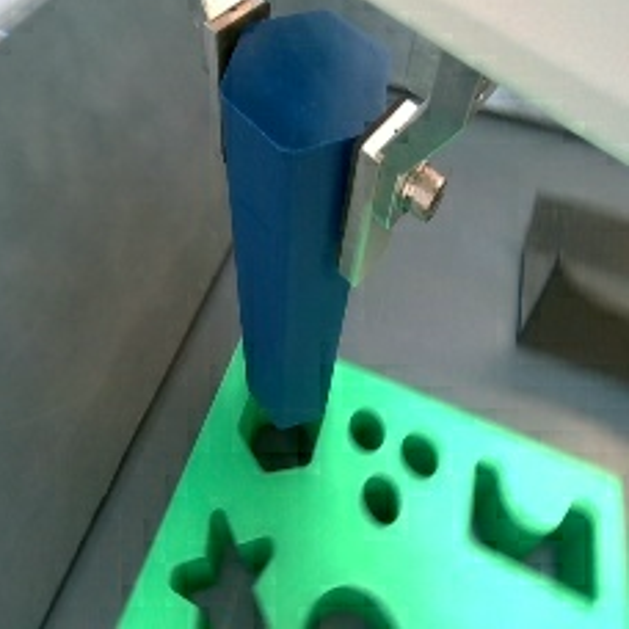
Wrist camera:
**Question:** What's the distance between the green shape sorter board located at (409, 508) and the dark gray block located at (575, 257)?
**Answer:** 24.5cm

